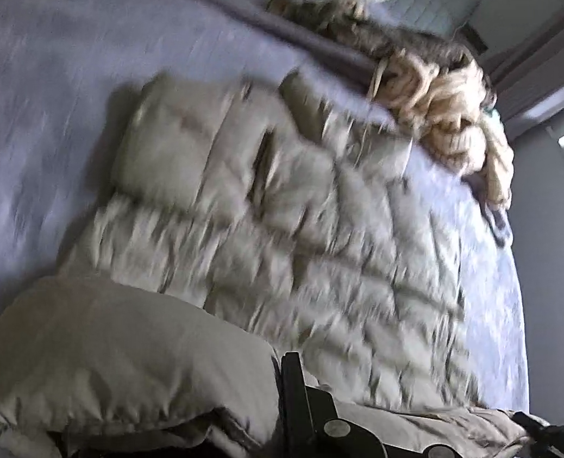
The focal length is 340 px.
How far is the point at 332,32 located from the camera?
0.634 meters

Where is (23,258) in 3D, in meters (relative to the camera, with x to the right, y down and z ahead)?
(-0.217, 0.017, 0.224)

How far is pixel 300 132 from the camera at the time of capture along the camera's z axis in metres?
0.464

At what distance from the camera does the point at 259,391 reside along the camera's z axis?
82 mm

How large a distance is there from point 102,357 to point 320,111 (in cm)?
45.4

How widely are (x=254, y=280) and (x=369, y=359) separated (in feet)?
0.510

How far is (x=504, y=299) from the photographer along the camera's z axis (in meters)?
0.692

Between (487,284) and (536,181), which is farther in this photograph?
(536,181)

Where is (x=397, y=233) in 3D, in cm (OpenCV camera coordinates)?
(17.4, 0.3, 49.1)

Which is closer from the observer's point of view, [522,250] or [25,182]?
[25,182]

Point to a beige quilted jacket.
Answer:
(264, 243)

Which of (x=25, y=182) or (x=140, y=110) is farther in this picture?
(x=140, y=110)

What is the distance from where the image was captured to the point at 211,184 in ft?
1.130

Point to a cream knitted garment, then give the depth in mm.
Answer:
(443, 107), 719 mm

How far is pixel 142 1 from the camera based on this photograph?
0.483 metres

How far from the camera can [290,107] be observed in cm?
46.0

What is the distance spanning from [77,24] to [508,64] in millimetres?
2115

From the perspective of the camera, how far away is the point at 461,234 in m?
0.691

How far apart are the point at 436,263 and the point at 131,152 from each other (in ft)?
1.547
